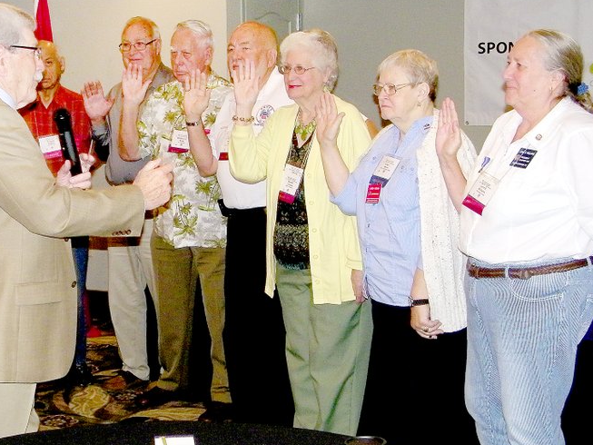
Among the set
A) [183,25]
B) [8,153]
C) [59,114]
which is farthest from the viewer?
[183,25]

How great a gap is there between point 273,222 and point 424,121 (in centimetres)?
74

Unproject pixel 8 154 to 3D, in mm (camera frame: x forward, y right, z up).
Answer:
(2274, -765, 180)

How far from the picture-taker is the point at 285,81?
3.38 meters

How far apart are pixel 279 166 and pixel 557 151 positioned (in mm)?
1230

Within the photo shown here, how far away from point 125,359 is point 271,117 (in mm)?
1845

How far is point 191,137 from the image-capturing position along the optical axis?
379 centimetres

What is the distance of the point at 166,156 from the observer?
13.6 feet

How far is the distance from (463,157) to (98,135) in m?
2.15

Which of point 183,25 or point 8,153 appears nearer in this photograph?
point 8,153

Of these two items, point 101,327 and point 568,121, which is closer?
point 568,121

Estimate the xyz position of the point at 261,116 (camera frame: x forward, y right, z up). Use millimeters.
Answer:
(3781, -152, 465)

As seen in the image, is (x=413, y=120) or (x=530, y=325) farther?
(x=413, y=120)

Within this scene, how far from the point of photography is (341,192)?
318cm

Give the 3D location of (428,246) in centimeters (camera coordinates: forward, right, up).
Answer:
(293, 45, -8)

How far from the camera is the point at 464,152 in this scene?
302cm

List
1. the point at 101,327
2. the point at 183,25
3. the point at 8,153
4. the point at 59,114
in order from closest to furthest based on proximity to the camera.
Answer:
the point at 8,153, the point at 59,114, the point at 183,25, the point at 101,327

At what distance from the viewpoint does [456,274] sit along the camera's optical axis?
9.69 ft

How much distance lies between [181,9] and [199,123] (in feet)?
6.24

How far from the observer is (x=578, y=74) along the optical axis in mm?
2609

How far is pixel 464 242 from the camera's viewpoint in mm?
2704

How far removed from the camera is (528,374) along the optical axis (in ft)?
8.40

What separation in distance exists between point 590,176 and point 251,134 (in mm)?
1477
